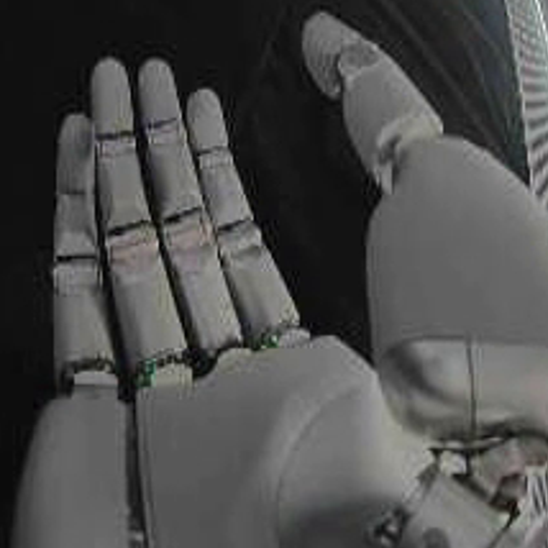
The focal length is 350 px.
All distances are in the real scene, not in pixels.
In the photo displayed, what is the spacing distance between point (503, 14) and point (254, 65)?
1.783 metres

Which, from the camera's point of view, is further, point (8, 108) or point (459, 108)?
point (459, 108)

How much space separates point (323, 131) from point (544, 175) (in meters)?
1.211

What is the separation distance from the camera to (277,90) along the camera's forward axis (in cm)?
60.9

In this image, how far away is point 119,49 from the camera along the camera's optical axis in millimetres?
462

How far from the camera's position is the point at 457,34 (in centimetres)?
105.8

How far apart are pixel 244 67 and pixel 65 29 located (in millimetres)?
318

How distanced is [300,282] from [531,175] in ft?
4.191

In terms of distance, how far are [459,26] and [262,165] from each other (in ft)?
3.622

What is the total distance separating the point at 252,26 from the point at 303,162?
0.240m

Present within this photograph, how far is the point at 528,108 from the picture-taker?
1.304m

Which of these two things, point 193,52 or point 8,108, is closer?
point 8,108

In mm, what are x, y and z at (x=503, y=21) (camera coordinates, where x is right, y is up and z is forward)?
(1284, 1048, 1403)

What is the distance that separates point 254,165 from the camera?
573 mm

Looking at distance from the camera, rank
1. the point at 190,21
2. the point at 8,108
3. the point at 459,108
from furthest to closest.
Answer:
the point at 459,108, the point at 190,21, the point at 8,108

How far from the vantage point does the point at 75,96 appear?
430 millimetres

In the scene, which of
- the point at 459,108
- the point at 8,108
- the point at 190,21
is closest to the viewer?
the point at 8,108

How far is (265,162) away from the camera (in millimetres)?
583

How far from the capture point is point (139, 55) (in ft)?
1.576

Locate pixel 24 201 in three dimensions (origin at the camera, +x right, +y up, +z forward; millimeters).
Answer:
(-328, 53, 389)

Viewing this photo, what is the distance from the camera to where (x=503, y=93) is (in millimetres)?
1232

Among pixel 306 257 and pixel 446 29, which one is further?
pixel 446 29

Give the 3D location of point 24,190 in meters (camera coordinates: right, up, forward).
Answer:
(-0.330, 0.064, 0.389)
